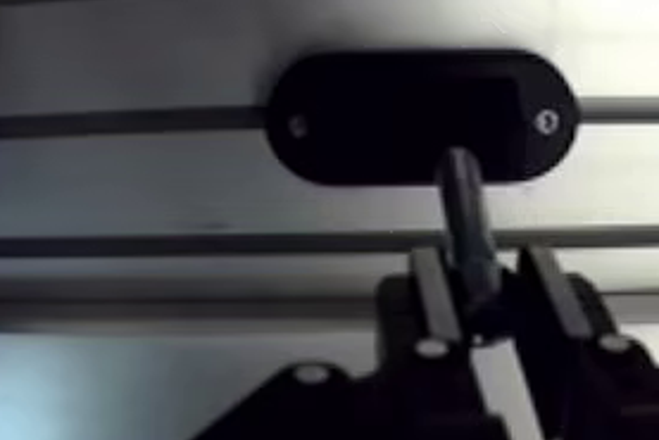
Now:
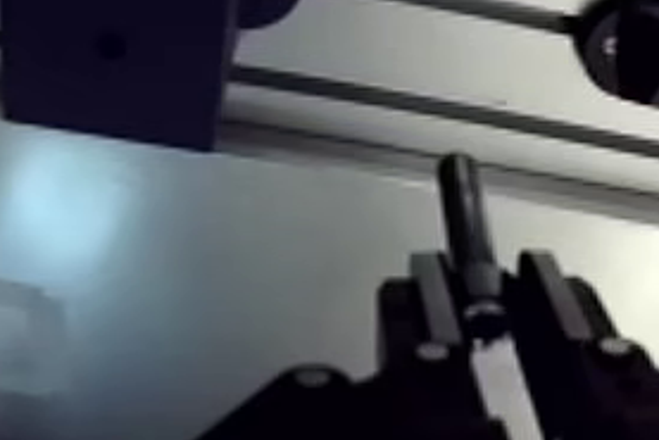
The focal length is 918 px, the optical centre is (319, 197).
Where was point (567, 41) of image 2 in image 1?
[260, 136]
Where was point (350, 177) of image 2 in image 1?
[93, 339]
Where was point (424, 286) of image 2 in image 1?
on the gripper
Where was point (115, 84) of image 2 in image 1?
out of view
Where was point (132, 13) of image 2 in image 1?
out of view
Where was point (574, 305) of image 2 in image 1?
on the gripper
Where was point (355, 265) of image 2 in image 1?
[143, 438]
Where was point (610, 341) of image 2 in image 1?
on the gripper
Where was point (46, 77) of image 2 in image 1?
out of view
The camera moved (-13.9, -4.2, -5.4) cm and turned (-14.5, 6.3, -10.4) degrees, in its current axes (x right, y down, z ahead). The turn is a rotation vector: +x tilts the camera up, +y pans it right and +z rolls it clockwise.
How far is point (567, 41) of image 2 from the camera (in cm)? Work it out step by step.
Match in image 1: (260, 136)
Lens distortion: too large to triangulate
Estimated depth: about 35.1 cm
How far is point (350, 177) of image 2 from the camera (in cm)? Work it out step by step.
Match in image 1: (93, 339)
Lens distortion: too large to triangulate
Estimated depth: about 38.9 cm
